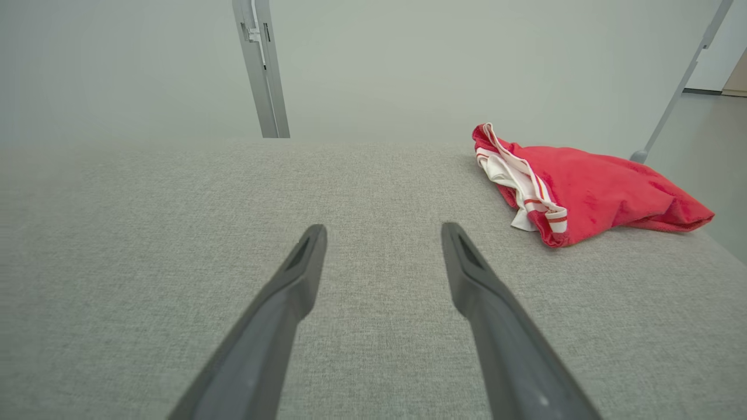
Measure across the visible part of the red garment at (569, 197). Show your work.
Actual size ≈ 20.3 cm
Edges: (488, 176), (691, 230)
Apparent size = √((691 − 488)² + (230 − 176)²) = 210 px
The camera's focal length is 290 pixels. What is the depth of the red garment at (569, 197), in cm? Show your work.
Depth = focal length × actual size ÷ apparent size = 290 × 20.3 ÷ 210 = 28.0 cm
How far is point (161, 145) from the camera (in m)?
0.41
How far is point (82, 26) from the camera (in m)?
0.62
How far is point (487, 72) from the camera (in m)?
0.65
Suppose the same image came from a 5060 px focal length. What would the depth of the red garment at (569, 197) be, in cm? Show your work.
Depth = focal length × actual size ÷ apparent size = 5060 × 20.3 ÷ 210 = 489.1 cm
